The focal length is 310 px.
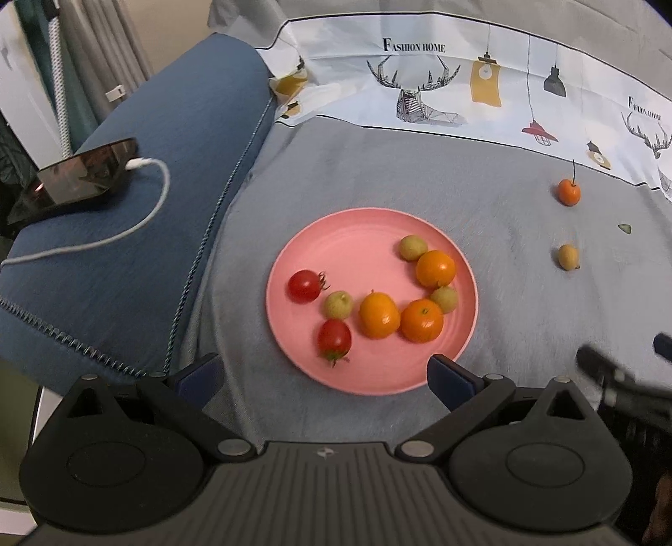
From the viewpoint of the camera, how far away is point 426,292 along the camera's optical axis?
0.971 feet

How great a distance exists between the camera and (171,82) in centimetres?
32.2

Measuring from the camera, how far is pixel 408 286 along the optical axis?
0.302m

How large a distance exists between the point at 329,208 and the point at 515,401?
1.047ft

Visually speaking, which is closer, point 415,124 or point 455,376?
point 455,376

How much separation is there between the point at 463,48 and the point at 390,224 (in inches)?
16.95

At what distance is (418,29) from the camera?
0.420m

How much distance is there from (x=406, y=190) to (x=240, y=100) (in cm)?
26.4

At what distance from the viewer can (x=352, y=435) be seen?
0.240 m

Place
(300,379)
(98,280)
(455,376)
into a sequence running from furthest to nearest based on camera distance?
(300,379) → (98,280) → (455,376)

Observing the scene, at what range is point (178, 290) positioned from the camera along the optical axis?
27.3 cm

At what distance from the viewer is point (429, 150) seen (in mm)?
419

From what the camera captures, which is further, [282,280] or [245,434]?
[282,280]

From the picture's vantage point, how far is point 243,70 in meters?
0.389

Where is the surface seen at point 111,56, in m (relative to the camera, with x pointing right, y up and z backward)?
(-0.574, 0.595, -0.512)

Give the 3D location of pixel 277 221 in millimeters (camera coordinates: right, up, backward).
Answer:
(-58, 68, -349)

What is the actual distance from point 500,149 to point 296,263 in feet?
1.230

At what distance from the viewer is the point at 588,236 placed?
31.4 centimetres

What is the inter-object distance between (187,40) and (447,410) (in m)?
1.021

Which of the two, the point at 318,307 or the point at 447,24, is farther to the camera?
the point at 447,24

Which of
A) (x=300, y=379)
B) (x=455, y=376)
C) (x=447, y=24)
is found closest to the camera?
(x=455, y=376)

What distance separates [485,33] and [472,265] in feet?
1.561

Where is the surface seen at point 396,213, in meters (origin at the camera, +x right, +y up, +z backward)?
(0.074, 0.073, -0.326)
